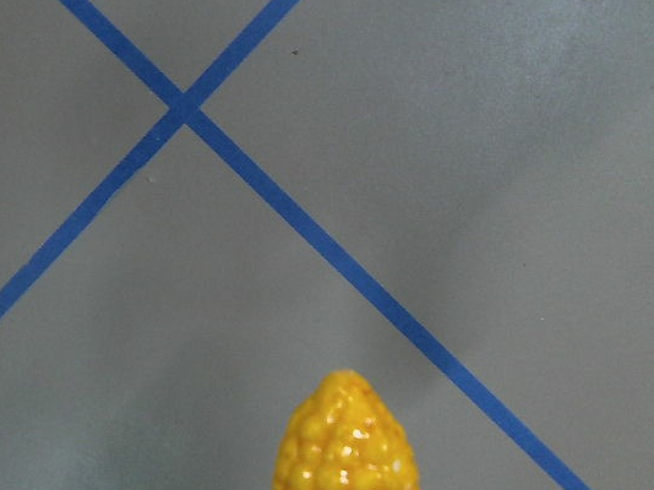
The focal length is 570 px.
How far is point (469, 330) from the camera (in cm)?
29.0
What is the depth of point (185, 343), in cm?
29.5
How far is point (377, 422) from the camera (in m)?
0.155
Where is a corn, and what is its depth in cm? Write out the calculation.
Position in the image: (345, 473)
Opposite edges: (278, 452), (412, 452)
Apparent span = 412 − 278 = 134 px
Real span ≈ 3.7 cm
Depth = focal length × real span / apparent span = 570 × 3.7 / 134 = 15.7 cm
